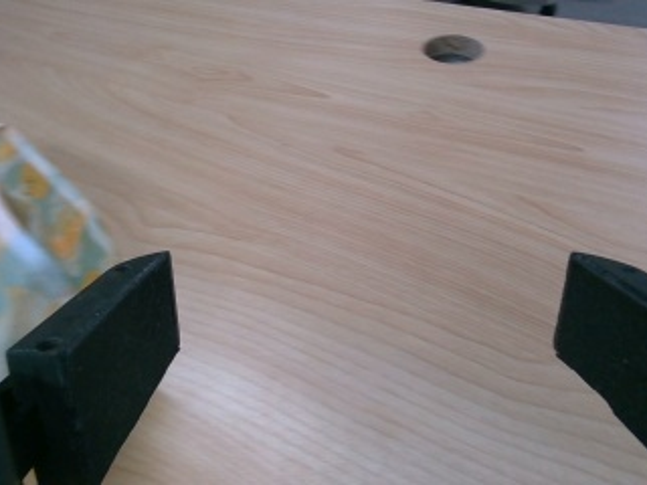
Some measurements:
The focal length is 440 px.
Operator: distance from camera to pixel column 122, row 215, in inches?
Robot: 10.4 in.
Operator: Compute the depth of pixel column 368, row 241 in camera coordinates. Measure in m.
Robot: 0.234 m.
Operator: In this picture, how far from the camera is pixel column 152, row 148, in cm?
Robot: 30.5 cm.
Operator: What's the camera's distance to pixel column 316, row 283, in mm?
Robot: 219 mm.
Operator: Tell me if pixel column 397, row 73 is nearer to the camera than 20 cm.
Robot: No.
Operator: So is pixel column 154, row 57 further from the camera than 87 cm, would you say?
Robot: No.
